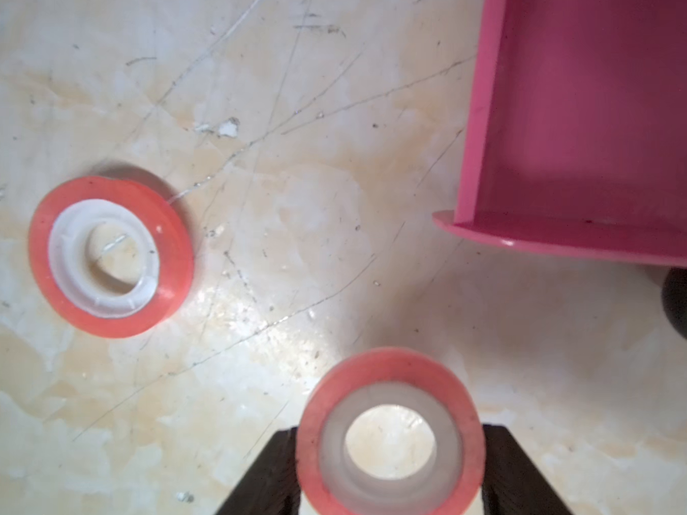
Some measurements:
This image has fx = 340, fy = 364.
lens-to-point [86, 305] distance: 5.4 inches
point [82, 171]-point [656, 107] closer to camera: point [656, 107]
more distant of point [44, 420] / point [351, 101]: point [44, 420]
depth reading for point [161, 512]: 6.2 inches
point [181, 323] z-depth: 5.6 inches
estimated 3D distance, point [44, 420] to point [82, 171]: 3.9 inches
